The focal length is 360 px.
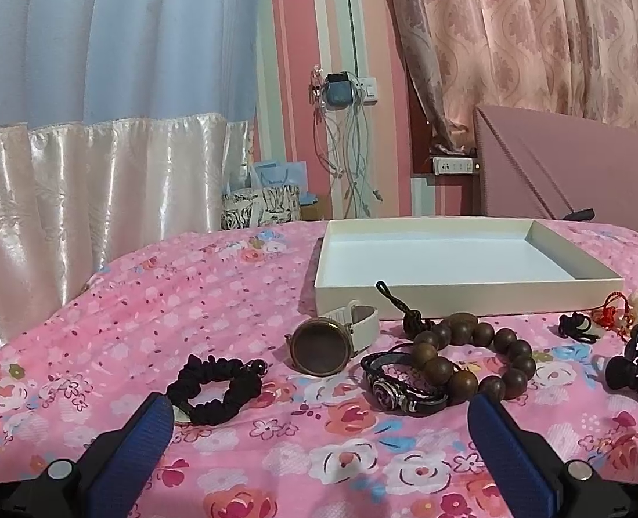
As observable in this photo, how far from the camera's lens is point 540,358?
0.23 meters

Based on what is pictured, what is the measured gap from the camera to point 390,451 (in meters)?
0.17

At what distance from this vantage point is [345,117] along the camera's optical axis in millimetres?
1184

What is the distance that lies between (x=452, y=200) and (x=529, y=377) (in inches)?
45.07

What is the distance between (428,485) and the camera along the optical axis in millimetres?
140

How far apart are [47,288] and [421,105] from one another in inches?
46.92

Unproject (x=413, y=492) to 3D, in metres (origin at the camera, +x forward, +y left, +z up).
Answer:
(0.138, -0.045, -0.108)

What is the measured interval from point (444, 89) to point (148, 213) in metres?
1.04

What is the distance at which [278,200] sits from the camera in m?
0.89

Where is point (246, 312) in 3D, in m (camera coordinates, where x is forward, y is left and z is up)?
(0.341, 0.070, -0.051)

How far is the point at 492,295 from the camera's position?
0.953ft

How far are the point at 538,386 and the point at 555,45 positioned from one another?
1.42 meters

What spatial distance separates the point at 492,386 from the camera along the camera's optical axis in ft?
0.62

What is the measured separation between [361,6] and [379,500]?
136.3 cm

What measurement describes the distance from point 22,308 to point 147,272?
181 mm

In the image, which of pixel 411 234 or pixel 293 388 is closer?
pixel 293 388

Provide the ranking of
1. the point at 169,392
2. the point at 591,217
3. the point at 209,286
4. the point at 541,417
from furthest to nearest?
the point at 591,217 > the point at 209,286 > the point at 169,392 > the point at 541,417

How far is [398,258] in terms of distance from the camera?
45.4 centimetres

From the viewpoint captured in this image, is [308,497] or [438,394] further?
[438,394]

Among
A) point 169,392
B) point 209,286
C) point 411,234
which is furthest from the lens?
point 411,234

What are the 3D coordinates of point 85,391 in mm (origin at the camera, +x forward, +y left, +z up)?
(215, 177, -95)

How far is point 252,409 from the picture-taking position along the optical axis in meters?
0.21

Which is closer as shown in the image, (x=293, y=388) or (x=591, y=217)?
(x=293, y=388)
